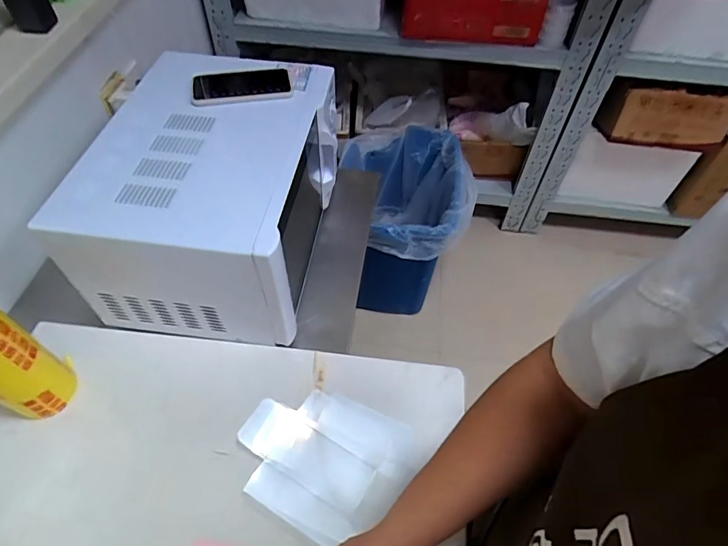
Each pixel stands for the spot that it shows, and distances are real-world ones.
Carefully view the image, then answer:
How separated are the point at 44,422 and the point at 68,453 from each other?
0.229 ft

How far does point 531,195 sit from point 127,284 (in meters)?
1.587

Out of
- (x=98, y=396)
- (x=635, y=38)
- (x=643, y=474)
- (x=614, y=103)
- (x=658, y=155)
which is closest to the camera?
(x=643, y=474)

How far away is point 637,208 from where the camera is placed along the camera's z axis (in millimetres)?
1881

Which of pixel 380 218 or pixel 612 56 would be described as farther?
pixel 380 218

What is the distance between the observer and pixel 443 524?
45.3 centimetres

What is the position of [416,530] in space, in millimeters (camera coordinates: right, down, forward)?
(52, 258, 462)

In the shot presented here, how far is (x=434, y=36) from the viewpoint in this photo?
4.444 ft

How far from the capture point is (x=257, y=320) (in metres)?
0.710

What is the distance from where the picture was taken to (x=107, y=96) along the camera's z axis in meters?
1.032

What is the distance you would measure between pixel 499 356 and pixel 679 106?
1222 millimetres

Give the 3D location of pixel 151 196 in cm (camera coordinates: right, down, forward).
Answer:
(-28.9, -10.5, 62.6)

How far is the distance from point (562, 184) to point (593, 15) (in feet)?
2.089

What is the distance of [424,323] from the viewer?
202.4cm

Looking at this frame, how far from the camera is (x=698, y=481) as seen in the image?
0.752 ft

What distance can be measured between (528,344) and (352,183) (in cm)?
139.8

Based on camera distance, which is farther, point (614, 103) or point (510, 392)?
point (614, 103)

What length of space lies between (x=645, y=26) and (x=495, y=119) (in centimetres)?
51.3

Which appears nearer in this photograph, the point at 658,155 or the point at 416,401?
the point at 416,401

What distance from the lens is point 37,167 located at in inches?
37.65

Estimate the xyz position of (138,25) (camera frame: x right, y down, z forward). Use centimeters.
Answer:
(-62.5, -68.8, 127.1)

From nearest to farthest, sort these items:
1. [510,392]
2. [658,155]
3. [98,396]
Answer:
[510,392] < [98,396] < [658,155]

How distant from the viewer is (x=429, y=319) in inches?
79.90
